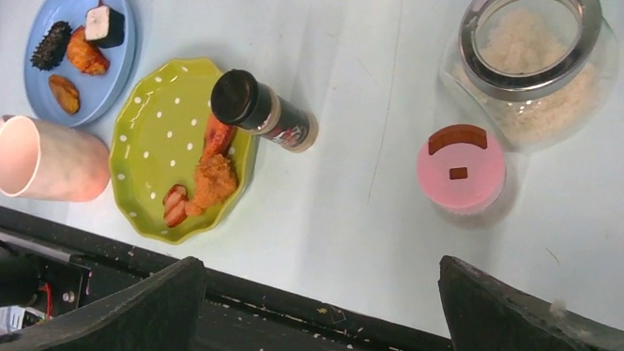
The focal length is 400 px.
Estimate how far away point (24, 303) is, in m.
0.504
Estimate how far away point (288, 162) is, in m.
0.388
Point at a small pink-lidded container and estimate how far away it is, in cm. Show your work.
Position in the image: (461, 171)
Edges: (461, 124), (461, 214)
Span in pixels = 214 − 124 = 90 px
True span ≈ 5.0 cm
Distance = focal length × true span / span in pixels = 400 × 5.0 / 90 = 22.2 cm
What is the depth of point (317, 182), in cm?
37.4
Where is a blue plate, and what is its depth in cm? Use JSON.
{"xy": [96, 91], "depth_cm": 50.4}
